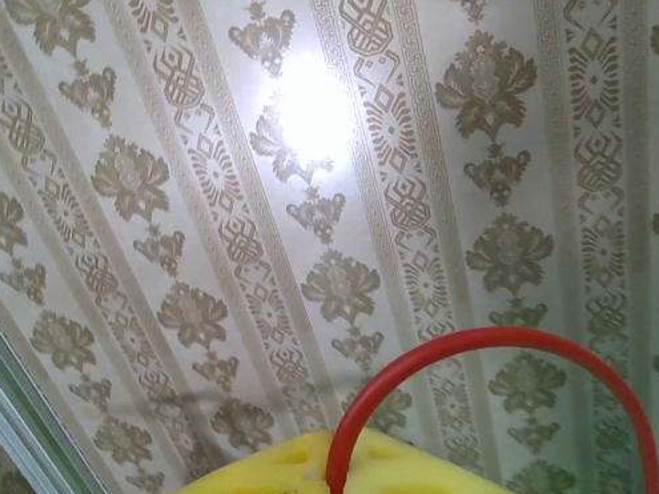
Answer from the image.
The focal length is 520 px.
The distance from the camera to the spot at pixel [558, 20] is 343 mm.
The distance from the camera to the spot at pixel [550, 376] is 464 mm.
The distance from the camera to the spot at pixel [647, 13] is 336 mm.
The distance from the camera to the spot at pixel [495, 402] is 483 mm.
The distance from the camera to the spot at pixel [294, 349] is 480 mm.
The distance from the camera to the spot at pixel [159, 285] is 465 mm.
The distance from the camera to the spot at pixel [203, 115] is 394 mm.
